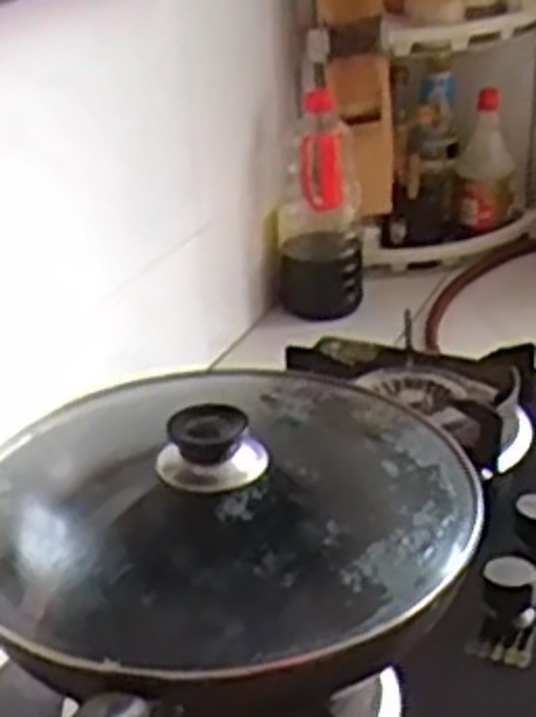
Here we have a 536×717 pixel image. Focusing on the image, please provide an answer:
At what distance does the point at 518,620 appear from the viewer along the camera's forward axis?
2.743 ft

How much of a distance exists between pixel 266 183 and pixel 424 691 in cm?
76.7

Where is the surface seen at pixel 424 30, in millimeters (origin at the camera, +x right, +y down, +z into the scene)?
(187, -389, 1421)

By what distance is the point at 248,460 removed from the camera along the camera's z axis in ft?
2.340

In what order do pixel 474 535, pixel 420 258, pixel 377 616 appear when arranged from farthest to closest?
1. pixel 420 258
2. pixel 474 535
3. pixel 377 616

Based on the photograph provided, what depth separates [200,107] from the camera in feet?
4.233

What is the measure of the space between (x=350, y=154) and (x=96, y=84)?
1.292 ft

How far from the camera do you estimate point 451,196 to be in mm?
1648

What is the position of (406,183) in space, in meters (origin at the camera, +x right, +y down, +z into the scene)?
(0.189, -0.237, 1.623)

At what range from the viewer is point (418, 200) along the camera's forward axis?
164.2 cm

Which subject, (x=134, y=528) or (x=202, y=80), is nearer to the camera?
(x=134, y=528)

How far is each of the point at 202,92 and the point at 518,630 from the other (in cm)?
70.7

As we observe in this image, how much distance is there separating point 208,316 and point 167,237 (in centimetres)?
13.1

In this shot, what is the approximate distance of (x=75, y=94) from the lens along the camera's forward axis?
1.133 m

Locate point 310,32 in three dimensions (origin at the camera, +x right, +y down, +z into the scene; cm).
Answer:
(5.2, -39.4, 145.4)

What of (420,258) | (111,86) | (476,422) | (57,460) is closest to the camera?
(57,460)

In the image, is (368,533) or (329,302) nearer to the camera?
(368,533)

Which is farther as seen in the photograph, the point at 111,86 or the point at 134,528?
the point at 111,86

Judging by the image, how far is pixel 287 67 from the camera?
4.828 ft

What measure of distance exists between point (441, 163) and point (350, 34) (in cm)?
26.9

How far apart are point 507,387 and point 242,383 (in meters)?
0.352

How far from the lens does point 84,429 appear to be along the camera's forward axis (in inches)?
30.01

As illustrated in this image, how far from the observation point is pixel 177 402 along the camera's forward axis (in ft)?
2.668
